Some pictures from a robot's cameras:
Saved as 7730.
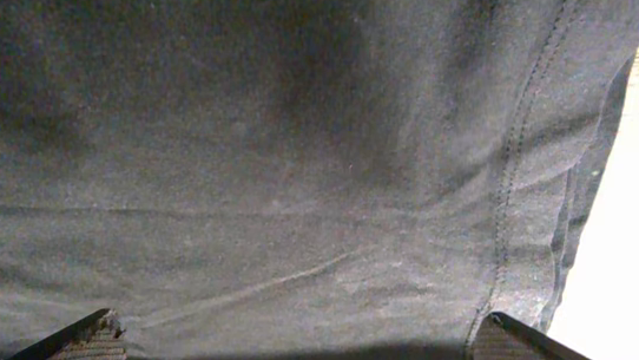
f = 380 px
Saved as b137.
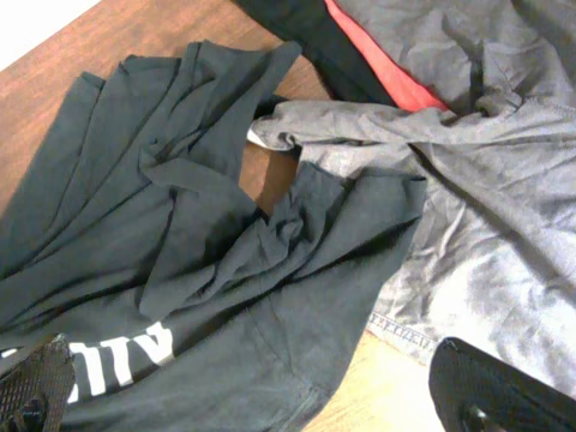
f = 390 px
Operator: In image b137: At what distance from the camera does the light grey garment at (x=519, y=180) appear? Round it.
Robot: 33 centimetres
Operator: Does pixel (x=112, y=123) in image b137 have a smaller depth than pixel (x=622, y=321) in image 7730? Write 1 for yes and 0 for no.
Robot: 0
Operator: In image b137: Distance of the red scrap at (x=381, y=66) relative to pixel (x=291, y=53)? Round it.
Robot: 9 centimetres
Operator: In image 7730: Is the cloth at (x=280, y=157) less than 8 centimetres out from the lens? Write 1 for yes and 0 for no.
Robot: 0
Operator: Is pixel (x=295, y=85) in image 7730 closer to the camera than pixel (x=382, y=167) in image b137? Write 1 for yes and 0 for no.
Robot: 1
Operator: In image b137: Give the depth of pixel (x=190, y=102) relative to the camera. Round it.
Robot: 41 centimetres
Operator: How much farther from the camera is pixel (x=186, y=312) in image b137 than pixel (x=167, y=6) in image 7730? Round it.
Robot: 27 centimetres
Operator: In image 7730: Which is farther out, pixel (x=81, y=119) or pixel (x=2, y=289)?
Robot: Pixel (x=2, y=289)
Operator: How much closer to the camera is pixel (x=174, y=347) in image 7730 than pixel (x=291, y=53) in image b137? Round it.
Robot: 24 centimetres
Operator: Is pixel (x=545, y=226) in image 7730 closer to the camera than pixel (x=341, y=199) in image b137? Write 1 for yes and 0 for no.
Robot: 1
